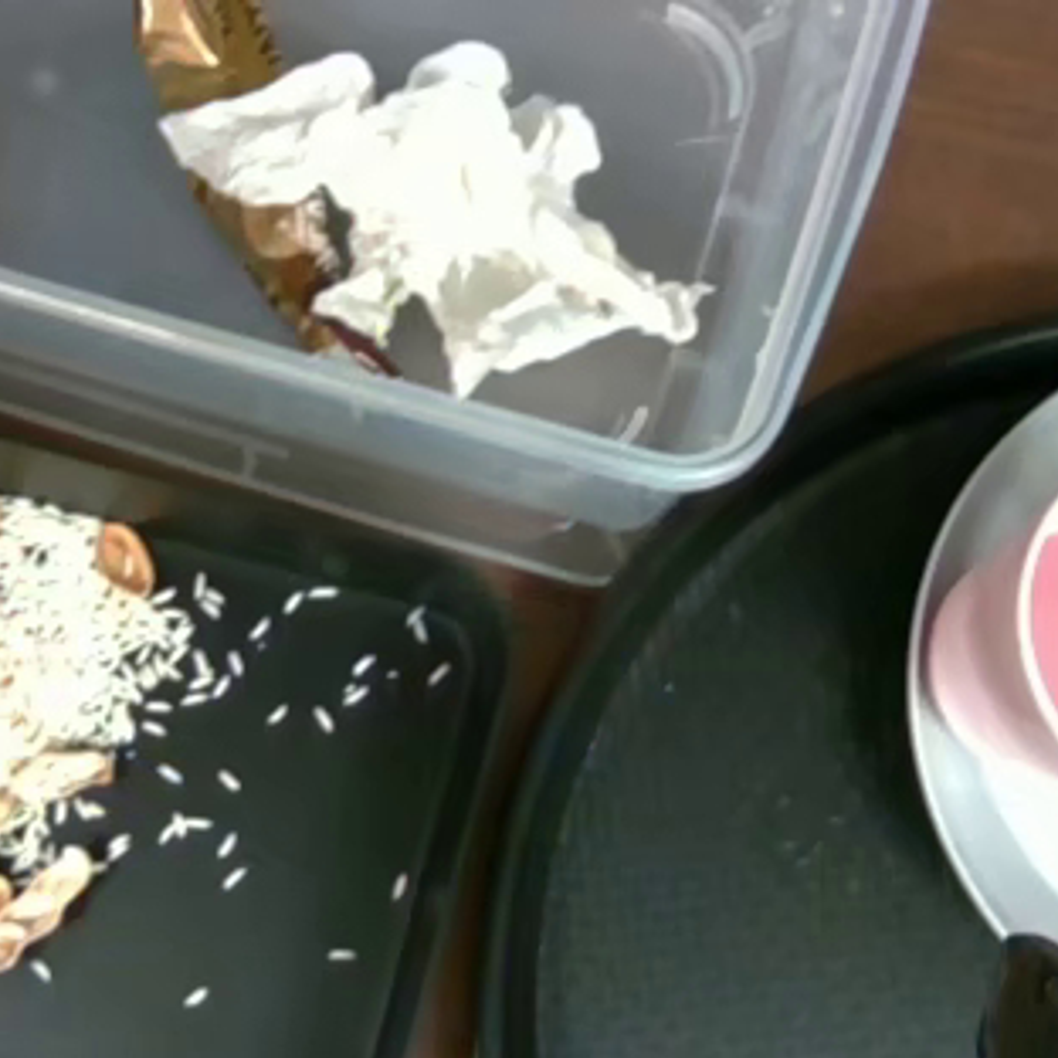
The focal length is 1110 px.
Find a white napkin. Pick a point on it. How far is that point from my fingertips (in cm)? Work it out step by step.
Where the fingertips would meet: at (449, 1002), depth ~ 9.5 cm
White napkin: at (445, 167), depth ~ 26.9 cm
Forward = object depth - fingertip depth = 26.9 - 9.5 = 17.4 cm
Right of the fingertips ~ -0.3 cm
Down from the fingertips ~ -14.3 cm
Straight-line distance = sqrt(forward**2 + right**2 + down**2) = sqrt(17.4**2 + (-0.3)**2 + (-14.3)**2) = 22.5 cm
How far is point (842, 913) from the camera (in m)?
0.282
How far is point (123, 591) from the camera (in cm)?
30.0
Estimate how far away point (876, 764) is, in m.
0.287
